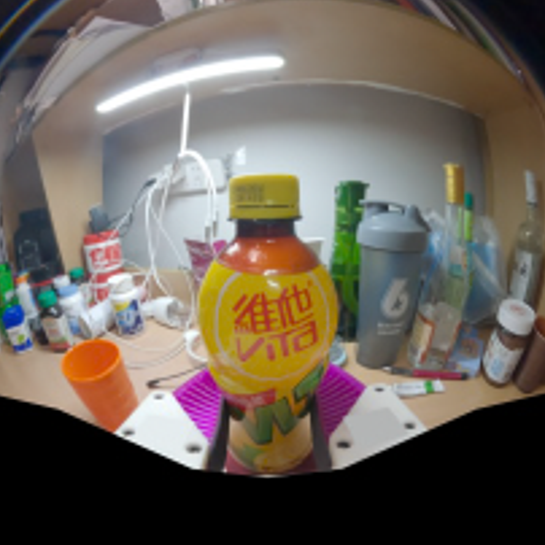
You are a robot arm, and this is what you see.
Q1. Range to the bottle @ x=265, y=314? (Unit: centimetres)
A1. 7.0 centimetres

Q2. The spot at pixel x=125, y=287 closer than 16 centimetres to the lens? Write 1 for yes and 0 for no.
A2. 0

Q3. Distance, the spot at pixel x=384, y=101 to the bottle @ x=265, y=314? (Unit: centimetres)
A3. 61.2 centimetres

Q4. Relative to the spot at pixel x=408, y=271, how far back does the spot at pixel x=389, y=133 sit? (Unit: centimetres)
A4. 19.4 centimetres

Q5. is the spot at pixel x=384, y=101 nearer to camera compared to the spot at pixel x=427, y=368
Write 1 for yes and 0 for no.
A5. 0

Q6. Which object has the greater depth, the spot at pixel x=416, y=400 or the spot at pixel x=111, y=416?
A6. the spot at pixel x=416, y=400

